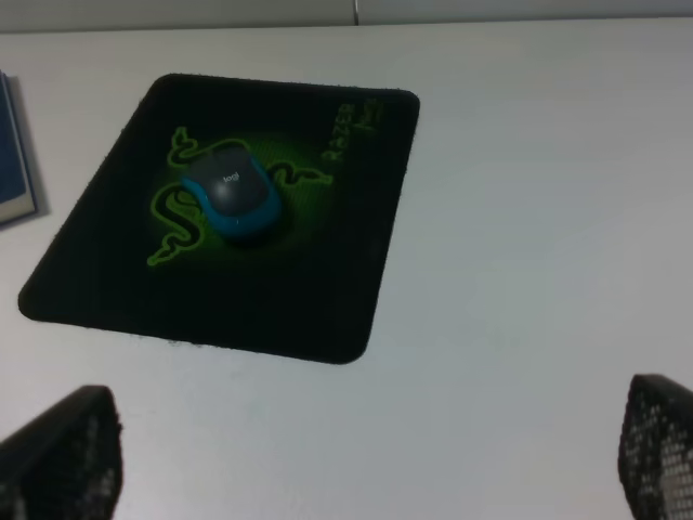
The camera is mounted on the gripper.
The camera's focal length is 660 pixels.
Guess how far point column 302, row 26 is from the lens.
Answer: 648 mm
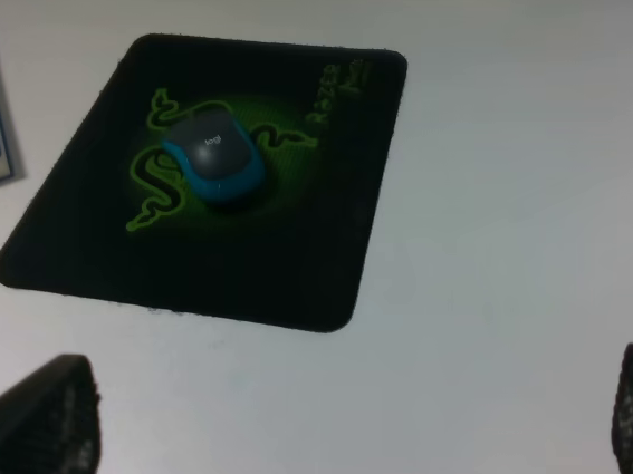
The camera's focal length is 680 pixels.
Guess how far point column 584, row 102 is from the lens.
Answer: 515 mm
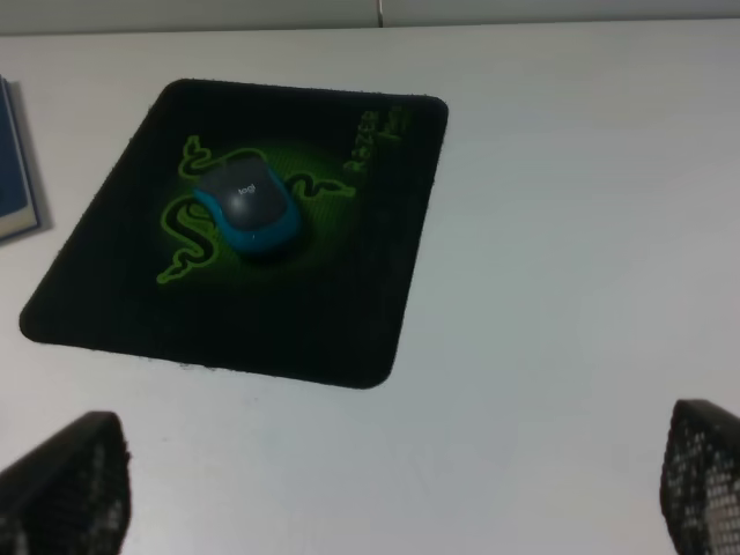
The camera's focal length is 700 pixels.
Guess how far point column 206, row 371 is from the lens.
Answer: 430 mm
